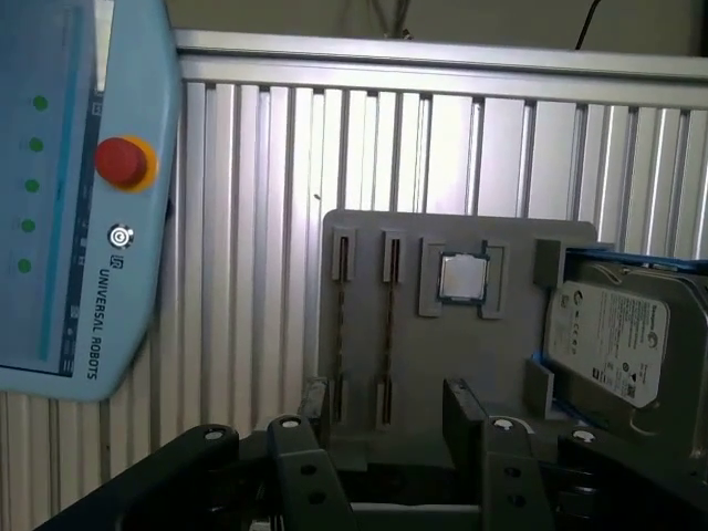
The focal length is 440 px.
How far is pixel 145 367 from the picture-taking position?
339 mm

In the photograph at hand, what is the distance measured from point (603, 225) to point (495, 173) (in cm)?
9.5

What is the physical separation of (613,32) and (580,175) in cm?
12.2

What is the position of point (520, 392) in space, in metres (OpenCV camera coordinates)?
(0.129, 0.094, 0.338)

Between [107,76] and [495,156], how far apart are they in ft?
0.901

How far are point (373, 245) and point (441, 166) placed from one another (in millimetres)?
79

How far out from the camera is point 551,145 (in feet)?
1.076

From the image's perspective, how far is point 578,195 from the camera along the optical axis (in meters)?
0.334

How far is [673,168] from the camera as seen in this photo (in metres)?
0.331

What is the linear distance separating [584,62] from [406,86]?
0.133 meters

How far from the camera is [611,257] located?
0.852ft

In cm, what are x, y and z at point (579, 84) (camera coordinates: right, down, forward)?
(16.8, -13.9, 32.4)

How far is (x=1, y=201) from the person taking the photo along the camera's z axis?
0.295 m

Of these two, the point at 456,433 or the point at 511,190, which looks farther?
the point at 511,190

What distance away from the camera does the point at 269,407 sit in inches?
13.52

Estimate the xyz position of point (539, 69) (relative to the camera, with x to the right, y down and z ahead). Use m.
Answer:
(0.136, -0.149, 0.320)

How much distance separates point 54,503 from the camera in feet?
1.150

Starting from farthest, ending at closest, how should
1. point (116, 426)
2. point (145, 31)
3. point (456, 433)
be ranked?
point (116, 426)
point (145, 31)
point (456, 433)

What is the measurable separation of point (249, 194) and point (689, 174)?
336mm

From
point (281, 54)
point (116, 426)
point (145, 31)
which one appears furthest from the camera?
point (116, 426)

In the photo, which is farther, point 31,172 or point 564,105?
point 564,105

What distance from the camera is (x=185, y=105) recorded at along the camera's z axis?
320 millimetres

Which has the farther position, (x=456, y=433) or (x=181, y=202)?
(x=181, y=202)
